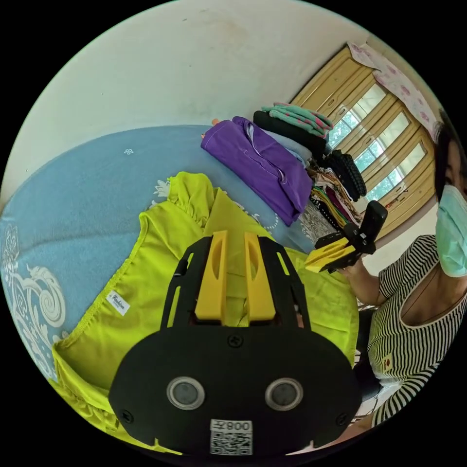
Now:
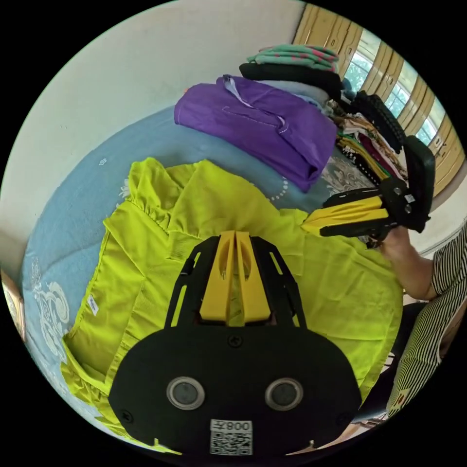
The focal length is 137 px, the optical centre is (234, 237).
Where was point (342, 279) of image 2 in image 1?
[313, 284]
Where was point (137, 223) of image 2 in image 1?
[184, 224]
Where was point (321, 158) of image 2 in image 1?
[301, 204]
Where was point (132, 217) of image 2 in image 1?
[176, 218]
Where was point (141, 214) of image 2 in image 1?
[187, 218]
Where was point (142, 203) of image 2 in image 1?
[192, 209]
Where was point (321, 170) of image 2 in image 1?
[300, 213]
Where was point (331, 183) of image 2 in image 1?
[303, 222]
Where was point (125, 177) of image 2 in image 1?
[159, 178]
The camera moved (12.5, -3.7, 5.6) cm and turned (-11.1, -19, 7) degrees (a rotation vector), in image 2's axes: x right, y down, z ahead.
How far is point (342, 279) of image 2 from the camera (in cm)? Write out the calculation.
Match in image 1: (313, 284)
Lens distortion: too large to triangulate
Estimated depth ≈ 19.0 cm
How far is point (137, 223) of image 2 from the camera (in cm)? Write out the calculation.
Match in image 1: (184, 224)
Lens distortion: too large to triangulate
Estimated depth ≈ 16.5 cm
